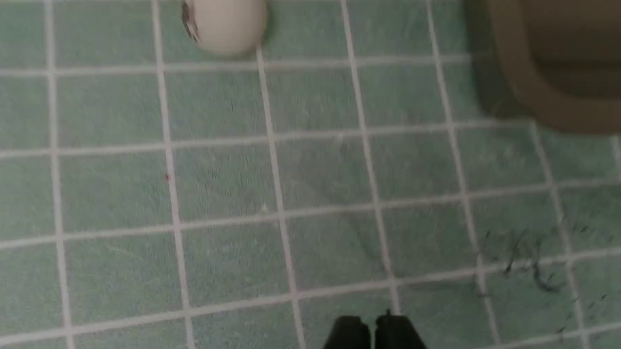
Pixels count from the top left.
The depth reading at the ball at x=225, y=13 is 11.1 inches.
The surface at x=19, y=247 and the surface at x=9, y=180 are 1.2 inches apart.
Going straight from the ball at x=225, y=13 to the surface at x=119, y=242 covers 4.4 inches.
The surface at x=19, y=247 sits 10.6 inches from the camera.
